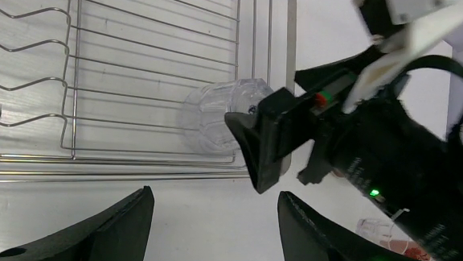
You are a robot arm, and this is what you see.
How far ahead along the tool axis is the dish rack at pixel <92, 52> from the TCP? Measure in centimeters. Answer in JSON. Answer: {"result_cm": 22.5}
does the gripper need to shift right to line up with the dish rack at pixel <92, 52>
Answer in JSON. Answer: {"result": false}
